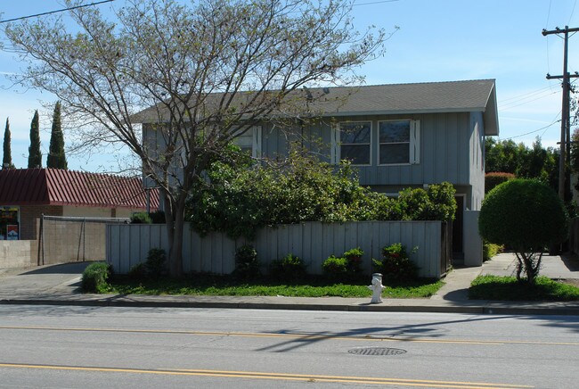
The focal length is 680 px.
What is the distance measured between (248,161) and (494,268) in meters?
8.67

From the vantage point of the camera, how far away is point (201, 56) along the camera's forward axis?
1814 cm

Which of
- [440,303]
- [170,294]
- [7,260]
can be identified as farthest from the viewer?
[7,260]

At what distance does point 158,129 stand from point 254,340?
13.9 m

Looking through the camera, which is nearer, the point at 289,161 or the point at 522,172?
the point at 289,161

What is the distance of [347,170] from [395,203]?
2.31 meters

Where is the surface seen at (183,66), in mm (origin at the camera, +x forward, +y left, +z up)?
(18406, 2877, 3455)

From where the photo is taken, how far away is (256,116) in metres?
19.6

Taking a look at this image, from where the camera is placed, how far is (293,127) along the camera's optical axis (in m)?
22.0

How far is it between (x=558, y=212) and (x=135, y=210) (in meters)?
24.0

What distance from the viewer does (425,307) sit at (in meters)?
15.4

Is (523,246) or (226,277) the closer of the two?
(523,246)

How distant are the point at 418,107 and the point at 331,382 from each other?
58.3ft

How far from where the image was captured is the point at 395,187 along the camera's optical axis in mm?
24781

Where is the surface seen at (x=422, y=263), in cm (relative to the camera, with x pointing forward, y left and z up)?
(1939, -379, -197)

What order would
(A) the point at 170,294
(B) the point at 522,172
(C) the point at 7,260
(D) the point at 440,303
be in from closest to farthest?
(D) the point at 440,303 < (A) the point at 170,294 < (C) the point at 7,260 < (B) the point at 522,172

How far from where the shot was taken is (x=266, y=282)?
20.0m

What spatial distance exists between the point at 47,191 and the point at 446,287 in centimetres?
1820

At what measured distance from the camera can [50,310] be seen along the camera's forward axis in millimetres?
16500

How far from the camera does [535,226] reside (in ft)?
53.3

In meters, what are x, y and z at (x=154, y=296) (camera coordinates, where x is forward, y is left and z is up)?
(18.62, 3.69, -2.79)

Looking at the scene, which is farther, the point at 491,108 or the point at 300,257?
the point at 491,108

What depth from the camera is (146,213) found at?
80.3 ft
